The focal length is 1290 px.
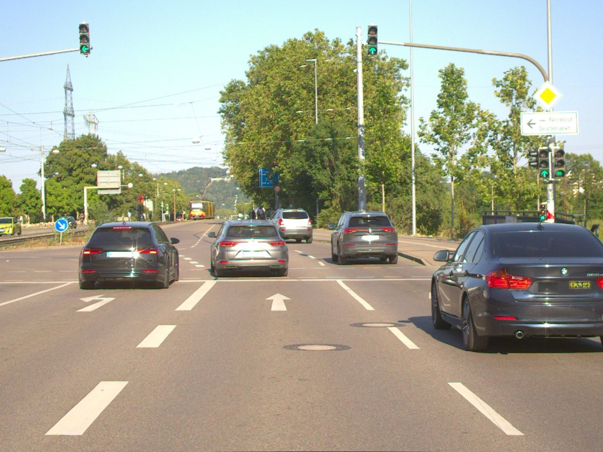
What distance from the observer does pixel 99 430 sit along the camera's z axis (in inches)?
362

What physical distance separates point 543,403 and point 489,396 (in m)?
0.50

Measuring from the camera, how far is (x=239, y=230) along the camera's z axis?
103ft

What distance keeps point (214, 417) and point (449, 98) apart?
177 feet

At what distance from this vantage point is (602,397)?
35.6 feet

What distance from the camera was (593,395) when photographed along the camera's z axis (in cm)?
1106

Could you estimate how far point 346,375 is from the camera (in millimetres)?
12349

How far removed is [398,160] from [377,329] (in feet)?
185

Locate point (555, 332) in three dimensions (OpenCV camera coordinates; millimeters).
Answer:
(2528, 1056, 12822)

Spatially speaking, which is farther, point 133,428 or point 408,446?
point 133,428

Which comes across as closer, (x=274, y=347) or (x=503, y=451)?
(x=503, y=451)

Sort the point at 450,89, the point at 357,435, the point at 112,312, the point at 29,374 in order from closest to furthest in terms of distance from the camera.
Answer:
the point at 357,435, the point at 29,374, the point at 112,312, the point at 450,89

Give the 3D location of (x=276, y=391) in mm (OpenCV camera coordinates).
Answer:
(-219, 1446, 11369)

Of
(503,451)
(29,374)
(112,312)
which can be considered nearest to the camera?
(503,451)

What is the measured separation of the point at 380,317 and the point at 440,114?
4397 centimetres

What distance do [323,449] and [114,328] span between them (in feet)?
31.6

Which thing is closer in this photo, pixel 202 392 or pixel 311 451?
pixel 311 451

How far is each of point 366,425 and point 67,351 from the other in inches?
240

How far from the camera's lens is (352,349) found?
14.9 meters

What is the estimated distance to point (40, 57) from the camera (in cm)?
3459

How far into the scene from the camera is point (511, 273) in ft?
42.9

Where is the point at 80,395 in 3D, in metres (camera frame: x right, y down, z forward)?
(-1.89, 1.44, 11.09)

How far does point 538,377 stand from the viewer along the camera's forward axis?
12.4 meters
